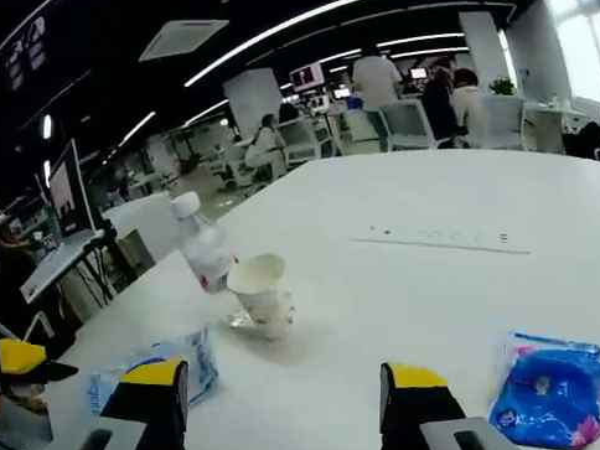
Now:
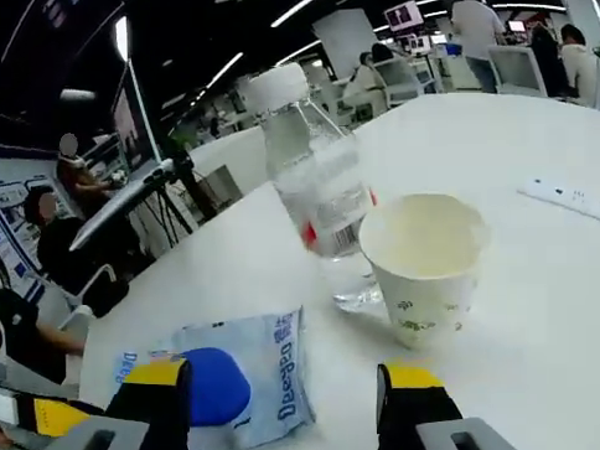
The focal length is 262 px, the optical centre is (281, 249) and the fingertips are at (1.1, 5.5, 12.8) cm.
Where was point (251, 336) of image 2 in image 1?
[179, 347]
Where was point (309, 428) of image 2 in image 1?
[216, 382]
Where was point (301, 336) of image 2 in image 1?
[207, 341]
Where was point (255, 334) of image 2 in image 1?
[182, 345]
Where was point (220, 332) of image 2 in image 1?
[158, 349]
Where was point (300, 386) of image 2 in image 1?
[209, 361]
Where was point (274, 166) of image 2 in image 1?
[183, 239]
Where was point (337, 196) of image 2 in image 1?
[215, 261]
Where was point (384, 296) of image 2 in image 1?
[246, 310]
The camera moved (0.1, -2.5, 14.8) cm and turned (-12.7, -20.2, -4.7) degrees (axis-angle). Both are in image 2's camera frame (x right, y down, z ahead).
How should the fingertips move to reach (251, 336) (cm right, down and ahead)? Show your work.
Same point in image 1: (179, 347)
Lens distortion: too large to triangulate
Estimated depth: about 20.4 cm
Right of the camera: about -2.5 cm
Down from the camera: about 7.1 cm
Offset = (right, down, depth) - fingertips = (-2.5, 7.1, 20.4) - (1.1, 5.5, 12.8) = (-3.6, 1.6, 7.6) cm
Between the fingers? no
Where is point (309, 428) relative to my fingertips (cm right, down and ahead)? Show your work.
Same point in image 1: (216, 382)
Lens distortion: large, but it mostly cancels out here
Corrected for the turn = (216, 382) rotated by (12.7, 20.2, 4.7) degrees = (304, 311)
Parallax in y = 311 - 428 = -117 px
Pixels from centre = 311 - 249 = 62 px
Depth = (focal length * move down - pixels from centre * move ahead) / parallax = (262 * (-2.5) - 62 * 14.8) / (-117) = (-655 - 917.6) / (-117) = -1572.6 / (-117) = 13.4 cm
Right of the camera: about 1.7 cm
Down from the camera: about 11.0 cm
Offset = (right, down, depth) - fingertips = (1.7, 11.0, 13.4) - (1.1, 5.5, 12.8) = (0.6, 5.5, 0.6) cm
Between the fingers? no
